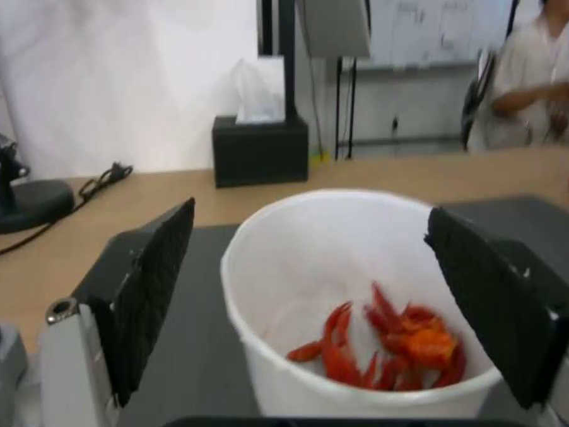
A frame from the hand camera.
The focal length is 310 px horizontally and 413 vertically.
The distance between the camera and point (343, 186) comes out to 654 millimetres.
In the real scene, point (130, 322) and point (541, 84) are separated by 2348 millimetres, point to point.
Point (246, 227) and point (219, 140) are 356 millimetres apart.
The distance separating point (72, 313) and point (343, 186) is roughly 609 millimetres.
The distance between the camera and point (246, 227) comes out to 307 millimetres.
In camera coordinates, point (219, 140) has a depth of 628 millimetres.
